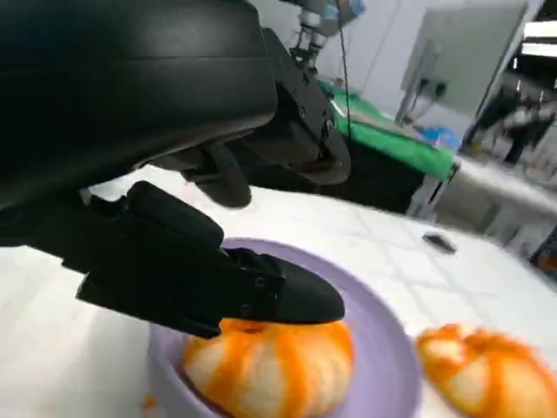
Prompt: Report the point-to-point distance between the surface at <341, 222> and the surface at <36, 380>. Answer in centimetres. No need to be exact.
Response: 40

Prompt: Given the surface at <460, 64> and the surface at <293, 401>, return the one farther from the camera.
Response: surface at <460, 64>

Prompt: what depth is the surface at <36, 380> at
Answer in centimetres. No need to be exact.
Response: 18

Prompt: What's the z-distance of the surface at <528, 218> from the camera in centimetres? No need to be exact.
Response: 111

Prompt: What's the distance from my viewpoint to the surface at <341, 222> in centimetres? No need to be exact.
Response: 51

